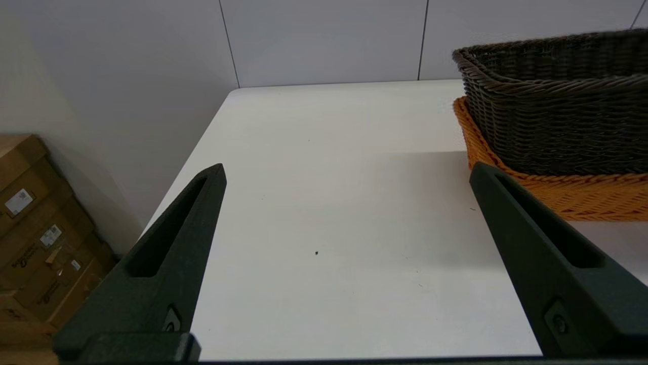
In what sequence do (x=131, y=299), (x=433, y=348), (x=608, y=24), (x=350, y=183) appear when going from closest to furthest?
(x=131, y=299)
(x=433, y=348)
(x=350, y=183)
(x=608, y=24)

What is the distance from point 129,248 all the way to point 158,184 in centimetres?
43.6

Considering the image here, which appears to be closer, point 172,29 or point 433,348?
point 433,348

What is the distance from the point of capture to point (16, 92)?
791 millimetres

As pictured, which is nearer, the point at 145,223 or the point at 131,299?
the point at 131,299

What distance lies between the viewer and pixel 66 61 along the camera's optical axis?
70.9 centimetres

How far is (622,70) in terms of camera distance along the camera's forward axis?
425 millimetres

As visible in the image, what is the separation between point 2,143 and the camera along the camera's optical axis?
0.84 m

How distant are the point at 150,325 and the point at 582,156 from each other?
388mm

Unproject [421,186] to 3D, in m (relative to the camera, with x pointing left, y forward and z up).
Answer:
(-0.127, 0.446, 0.001)

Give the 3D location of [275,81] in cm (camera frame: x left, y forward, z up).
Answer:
(12.0, 73.1, 23.5)

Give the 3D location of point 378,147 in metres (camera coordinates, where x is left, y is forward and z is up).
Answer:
(-0.080, 0.524, 0.063)

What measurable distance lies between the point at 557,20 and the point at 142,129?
95.7 cm

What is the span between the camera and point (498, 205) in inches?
4.05

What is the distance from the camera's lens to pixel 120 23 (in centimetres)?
65.4

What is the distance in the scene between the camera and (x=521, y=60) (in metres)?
0.42

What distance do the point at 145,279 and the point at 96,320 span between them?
0.01 meters

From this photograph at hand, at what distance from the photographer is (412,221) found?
398mm

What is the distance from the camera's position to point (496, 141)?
0.33m

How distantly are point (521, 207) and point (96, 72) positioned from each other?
2.932 ft

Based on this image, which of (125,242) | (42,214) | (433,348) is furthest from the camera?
(125,242)

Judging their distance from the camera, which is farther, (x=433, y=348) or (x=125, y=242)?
(x=125, y=242)

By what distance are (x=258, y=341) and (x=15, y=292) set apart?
96.7cm
